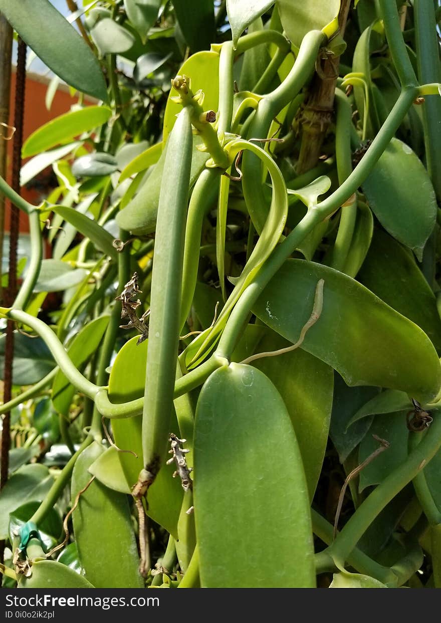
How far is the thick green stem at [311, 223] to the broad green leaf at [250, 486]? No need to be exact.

Looks like 131 millimeters.

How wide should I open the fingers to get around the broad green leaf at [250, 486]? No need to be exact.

About 46 millimeters across.

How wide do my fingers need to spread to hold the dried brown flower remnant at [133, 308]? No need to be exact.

Just about 14 millimeters.

